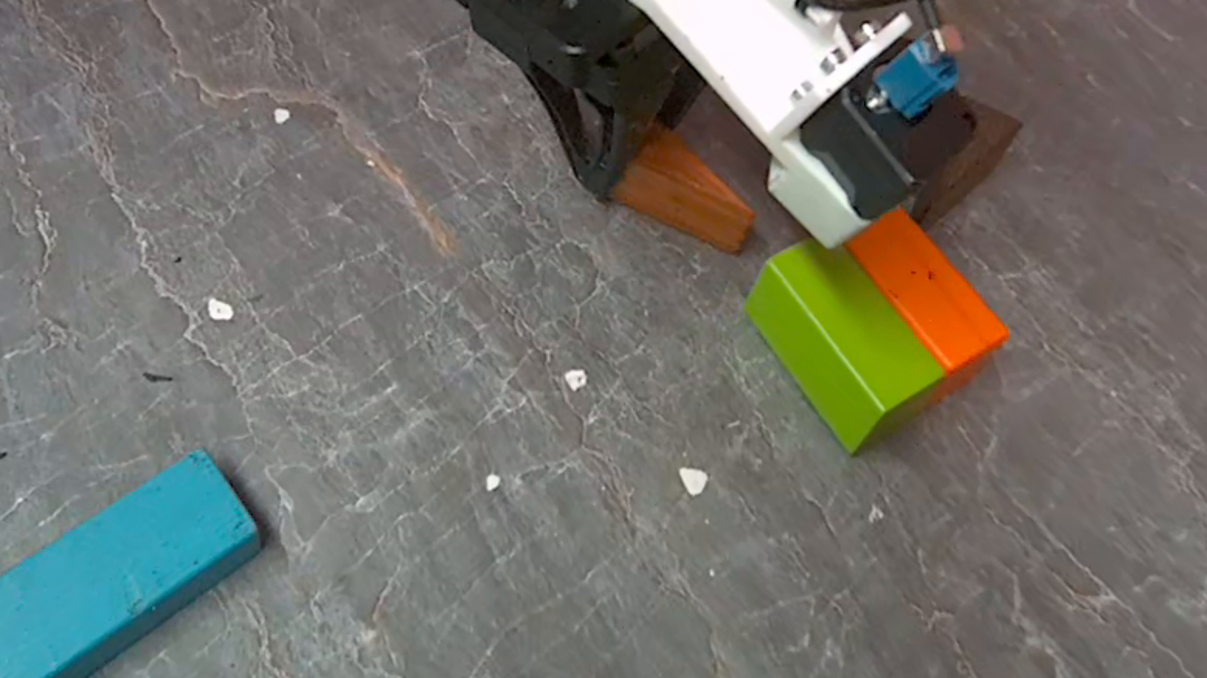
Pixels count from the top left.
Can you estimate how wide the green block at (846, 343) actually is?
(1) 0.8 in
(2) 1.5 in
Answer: 2
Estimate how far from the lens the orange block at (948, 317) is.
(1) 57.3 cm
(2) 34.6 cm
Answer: 2
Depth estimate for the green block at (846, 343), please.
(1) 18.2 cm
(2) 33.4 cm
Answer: 2
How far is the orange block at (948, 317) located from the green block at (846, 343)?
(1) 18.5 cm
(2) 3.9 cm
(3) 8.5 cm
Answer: 2
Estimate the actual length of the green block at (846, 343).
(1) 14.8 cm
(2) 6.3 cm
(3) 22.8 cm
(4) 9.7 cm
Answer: 2
